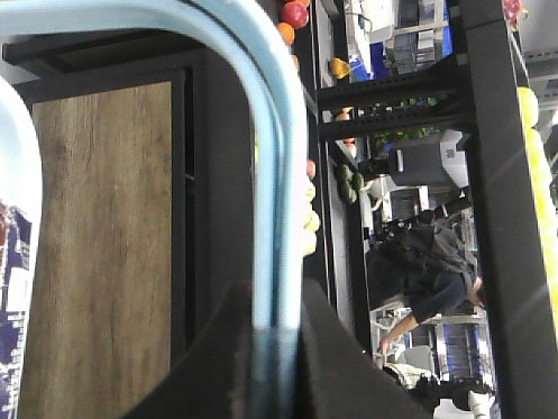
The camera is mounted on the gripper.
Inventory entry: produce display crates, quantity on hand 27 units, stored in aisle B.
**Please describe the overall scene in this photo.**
The photo appears to show a shop or market interior, viewed at a tilted angle, with dark shelving that holds colourful, fruit-like items. A blurred, pale blue curved band crosses the foreground, and a brown panel set in a dark frame is on the left. A person in dark clothing and other store fixtures are visible in the background on the right.

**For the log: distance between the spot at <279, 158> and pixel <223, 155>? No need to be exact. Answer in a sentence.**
That's roughly 1.1 meters.

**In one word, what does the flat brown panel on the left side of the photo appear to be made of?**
Wood.

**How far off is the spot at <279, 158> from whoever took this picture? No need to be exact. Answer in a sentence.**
I'd say 0.1 meters.

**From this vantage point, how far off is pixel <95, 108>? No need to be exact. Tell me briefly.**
Approximately 1.4 meters.

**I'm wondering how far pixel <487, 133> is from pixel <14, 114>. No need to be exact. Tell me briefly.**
Somewhere around 1.3 meters.

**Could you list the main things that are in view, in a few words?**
Pale blue curved band, brown panel, dark shelves, colourful fruit-like items, person.

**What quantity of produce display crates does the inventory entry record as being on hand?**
The inventory entry records 27 units on hand.

